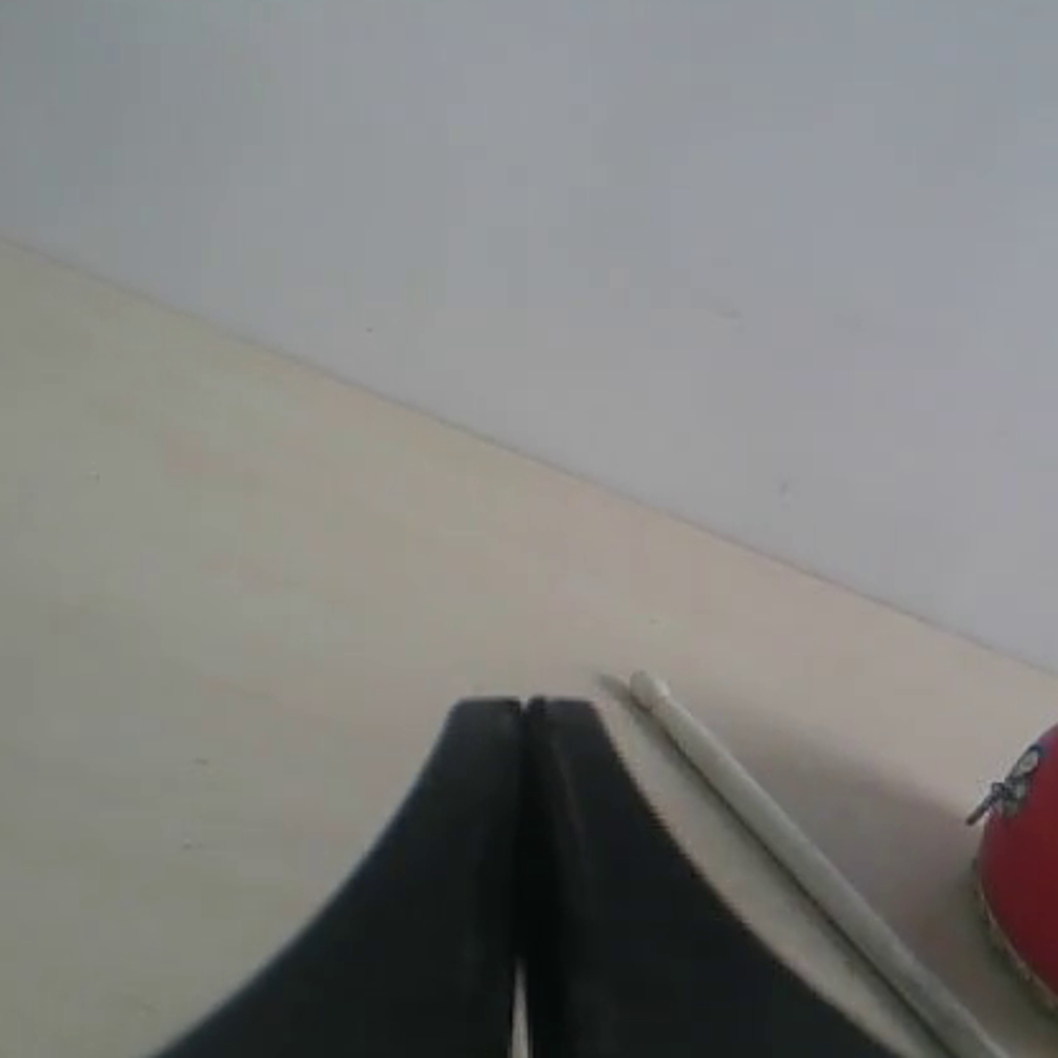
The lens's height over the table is 285 mm.
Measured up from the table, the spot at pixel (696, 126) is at 202 mm.
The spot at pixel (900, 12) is 288 mm above the table.
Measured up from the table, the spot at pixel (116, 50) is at 118 mm.
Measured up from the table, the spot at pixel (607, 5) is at 235 mm.
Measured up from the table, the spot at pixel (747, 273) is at 145 mm.
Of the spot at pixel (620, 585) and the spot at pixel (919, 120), the spot at pixel (620, 585) is lower.
